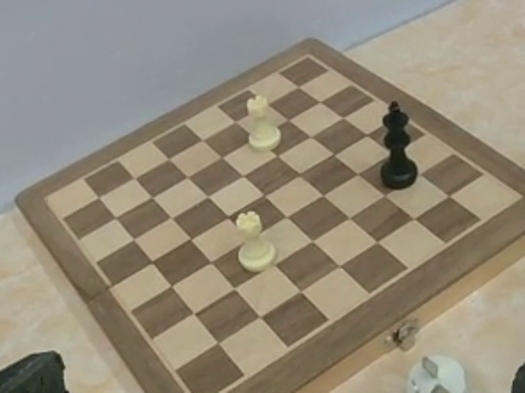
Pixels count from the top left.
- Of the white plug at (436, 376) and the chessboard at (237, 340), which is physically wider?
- the chessboard
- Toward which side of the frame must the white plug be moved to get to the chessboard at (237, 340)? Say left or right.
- left
